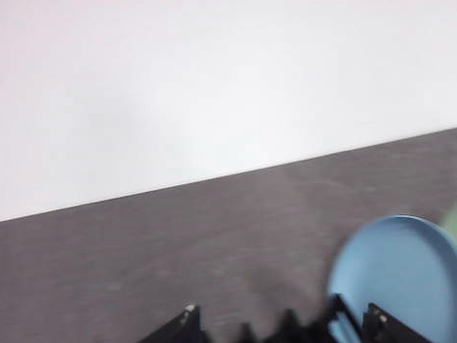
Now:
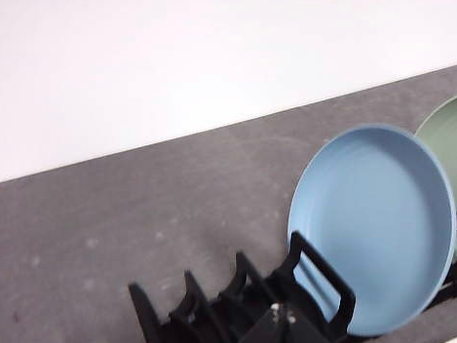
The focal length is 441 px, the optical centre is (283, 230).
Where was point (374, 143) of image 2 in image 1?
[414, 230]
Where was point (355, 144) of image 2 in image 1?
[397, 227]
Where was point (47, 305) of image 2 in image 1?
[125, 328]
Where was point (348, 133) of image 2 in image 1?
[392, 218]
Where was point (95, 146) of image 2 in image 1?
[165, 178]
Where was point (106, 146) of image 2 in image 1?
[175, 178]
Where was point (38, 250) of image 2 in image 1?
[117, 276]
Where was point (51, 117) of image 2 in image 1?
[133, 154]
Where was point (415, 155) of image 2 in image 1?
[448, 252]
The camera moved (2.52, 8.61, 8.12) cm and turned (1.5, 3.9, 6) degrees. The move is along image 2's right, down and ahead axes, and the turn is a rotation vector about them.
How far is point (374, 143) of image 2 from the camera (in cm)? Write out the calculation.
Same point in image 1: (414, 230)
Lens distortion: small
With the camera's turn undone = (414, 230) rotated by (-1.5, -3.9, -6) degrees = (382, 230)
Parallax in y = 230 - 143 = 87 px
Pixels from centre = 230 - 230 = 0 px
Depth = (focal length × move down - pixels from centre × move ahead) / parallax = (441 × 8.61 - 0 × 8.12) / 87 = (3797.01 - 0) / 87 = 3797.01 / 87 = 43.6 cm
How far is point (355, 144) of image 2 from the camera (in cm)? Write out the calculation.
Same point in image 1: (397, 227)
Lens distortion: small
With the camera's turn undone = (397, 227) rotated by (-1.5, -3.9, -6) degrees = (365, 228)
Parallax in y = 228 - 144 = 84 px
Pixels from centre = 228 - 230 = -2 px
Depth = (focal length × move down - pixels from centre × move ahead) / parallax = (441 × 8.61 - (-2) × 8.12) / 84 = (3797.01 - (-16.24)) / 84 = 3813.25 / 84 = 45.4 cm
